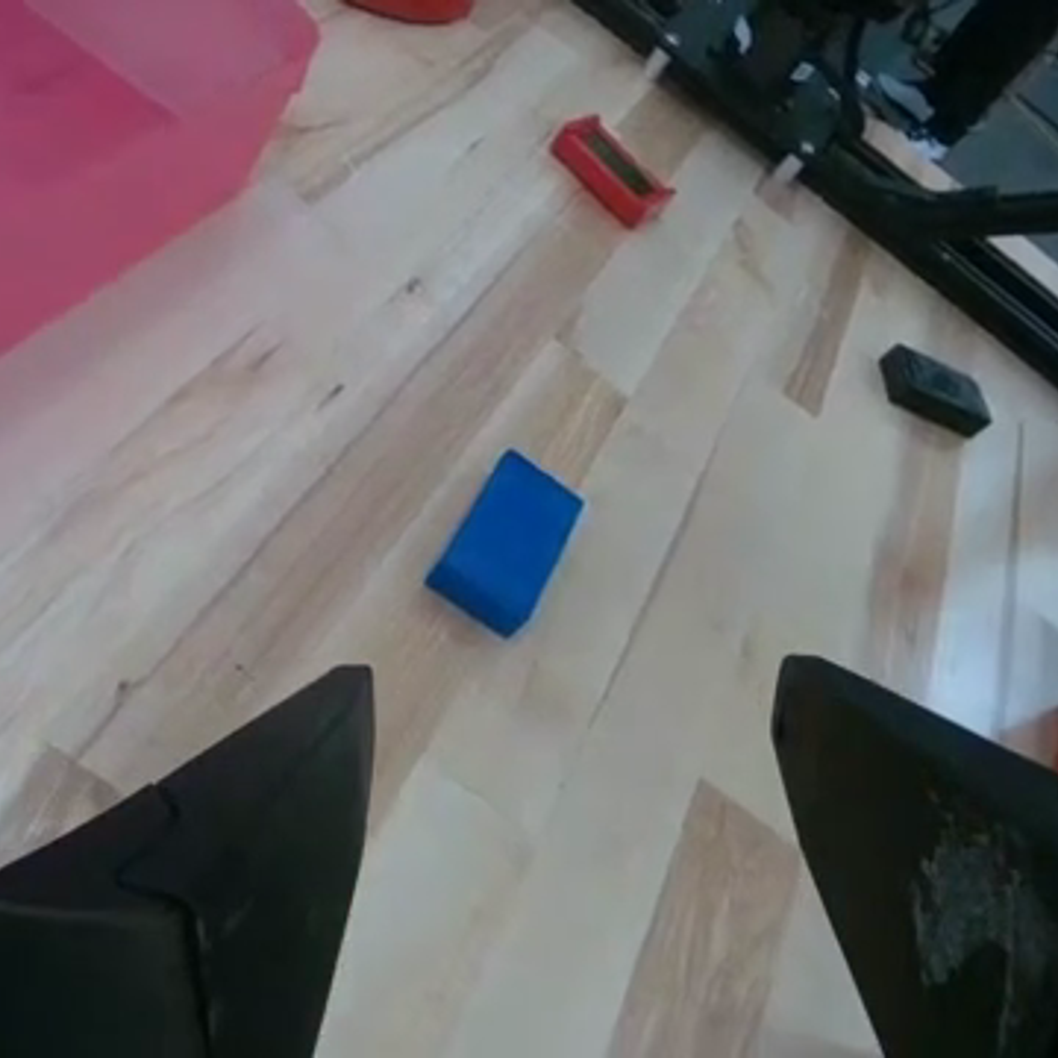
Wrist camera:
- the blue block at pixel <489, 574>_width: 3.5 cm
